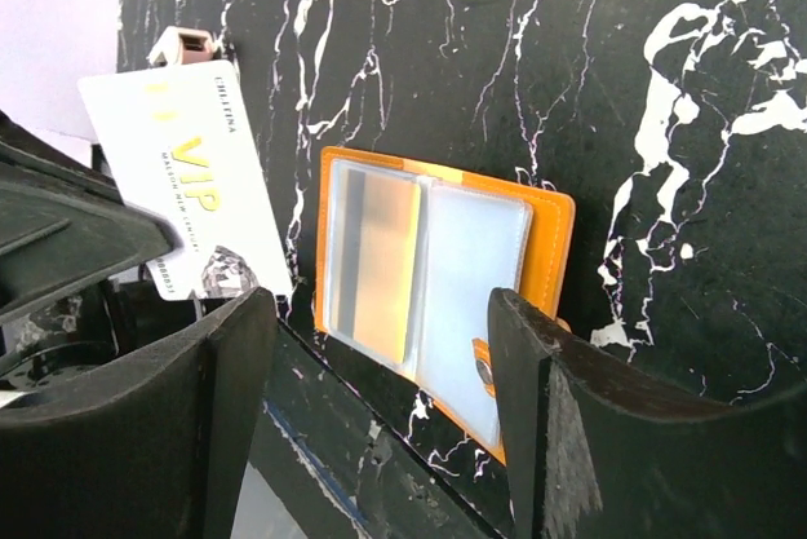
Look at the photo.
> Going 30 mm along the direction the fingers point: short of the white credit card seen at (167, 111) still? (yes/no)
yes
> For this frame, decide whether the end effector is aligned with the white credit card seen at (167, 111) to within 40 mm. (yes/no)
no
